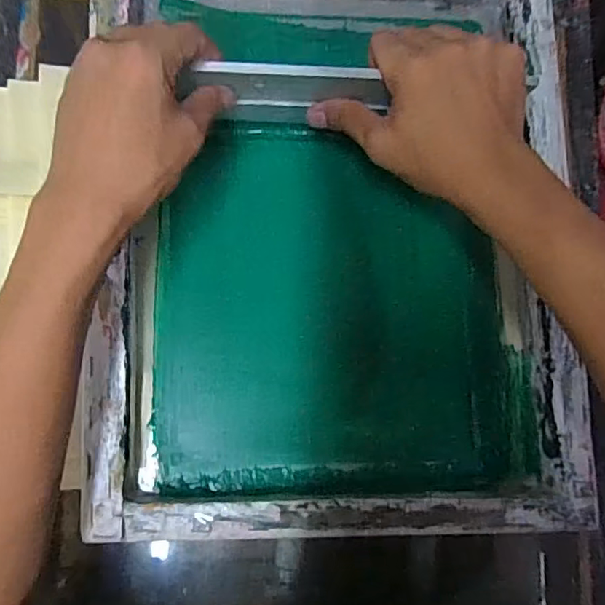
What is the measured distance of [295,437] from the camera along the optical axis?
0.412m

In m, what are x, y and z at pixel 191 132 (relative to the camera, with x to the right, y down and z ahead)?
(-0.063, -0.095, 0.314)

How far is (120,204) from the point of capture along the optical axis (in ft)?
0.941

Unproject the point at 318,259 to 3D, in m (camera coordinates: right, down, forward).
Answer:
(0.012, -0.033, 0.446)

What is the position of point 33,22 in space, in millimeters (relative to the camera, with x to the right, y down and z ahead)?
(-218, -224, 451)

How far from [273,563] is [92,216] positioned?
1.139 feet

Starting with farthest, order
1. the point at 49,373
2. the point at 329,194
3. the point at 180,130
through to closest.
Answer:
the point at 329,194 > the point at 180,130 > the point at 49,373

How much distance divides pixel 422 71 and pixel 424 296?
170mm

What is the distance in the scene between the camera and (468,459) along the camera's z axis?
420mm

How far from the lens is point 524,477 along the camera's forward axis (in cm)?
42.2

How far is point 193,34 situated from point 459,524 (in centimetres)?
35.4

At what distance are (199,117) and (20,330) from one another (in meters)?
0.160

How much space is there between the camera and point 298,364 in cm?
43.0

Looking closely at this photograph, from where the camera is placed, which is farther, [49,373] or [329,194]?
[329,194]

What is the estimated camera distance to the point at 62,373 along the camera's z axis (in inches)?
10.98

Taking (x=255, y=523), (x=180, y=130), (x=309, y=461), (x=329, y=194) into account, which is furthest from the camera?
(x=329, y=194)

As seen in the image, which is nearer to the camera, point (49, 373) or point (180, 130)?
point (49, 373)

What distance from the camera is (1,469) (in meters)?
0.258

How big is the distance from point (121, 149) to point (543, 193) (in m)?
0.236

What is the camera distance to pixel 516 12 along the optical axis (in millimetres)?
461

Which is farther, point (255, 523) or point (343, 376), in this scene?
point (343, 376)

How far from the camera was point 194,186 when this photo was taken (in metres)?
0.433

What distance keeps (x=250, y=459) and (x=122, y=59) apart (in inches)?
10.72
